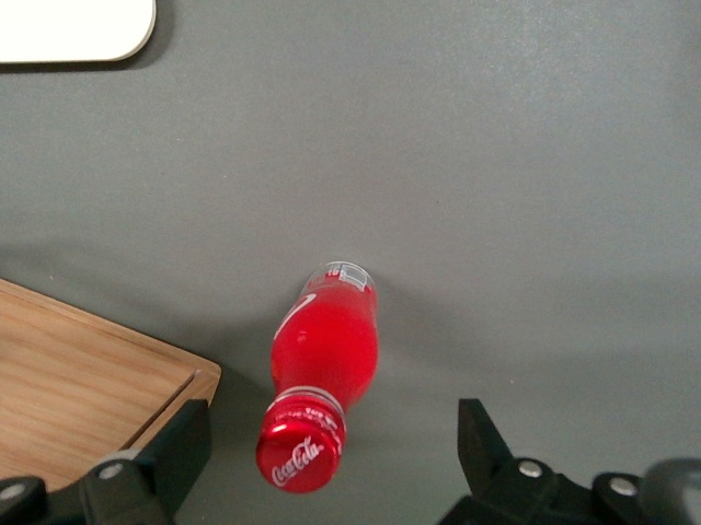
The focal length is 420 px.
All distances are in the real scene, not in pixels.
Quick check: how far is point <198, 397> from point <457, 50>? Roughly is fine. 11 in
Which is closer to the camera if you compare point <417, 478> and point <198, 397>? Point <198, 397>
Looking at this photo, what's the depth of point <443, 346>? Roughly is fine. 13 in
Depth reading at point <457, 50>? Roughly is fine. 11 in
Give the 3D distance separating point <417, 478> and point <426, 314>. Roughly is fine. 6 in
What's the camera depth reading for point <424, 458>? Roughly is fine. 13 in
